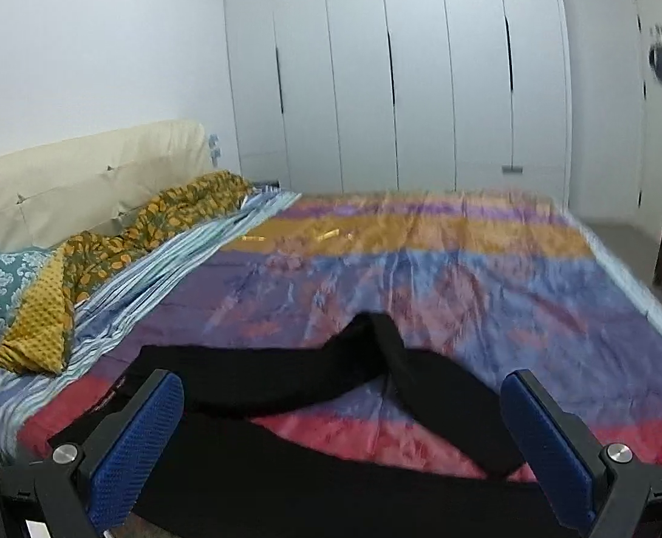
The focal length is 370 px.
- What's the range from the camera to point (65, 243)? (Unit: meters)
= 0.932
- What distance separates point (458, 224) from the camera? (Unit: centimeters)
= 132.6
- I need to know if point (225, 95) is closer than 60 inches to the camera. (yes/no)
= no
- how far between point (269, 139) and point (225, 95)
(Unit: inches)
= 18.6
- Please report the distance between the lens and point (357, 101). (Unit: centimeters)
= 233.4
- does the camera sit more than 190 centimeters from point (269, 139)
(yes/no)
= yes
